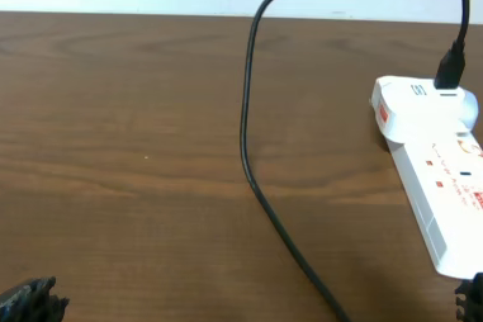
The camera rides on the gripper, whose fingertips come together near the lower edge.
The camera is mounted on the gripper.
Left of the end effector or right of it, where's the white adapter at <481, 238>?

From what I can see, right.

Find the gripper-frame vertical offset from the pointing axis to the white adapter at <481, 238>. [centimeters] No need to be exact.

It's 6 cm down in the gripper's frame.

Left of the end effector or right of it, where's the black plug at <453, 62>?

From what I can see, right.

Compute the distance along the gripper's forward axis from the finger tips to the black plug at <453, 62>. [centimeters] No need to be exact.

The black plug at <453, 62> is 23 cm ahead.

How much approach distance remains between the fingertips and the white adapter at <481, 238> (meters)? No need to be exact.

I'd say 0.13 m.

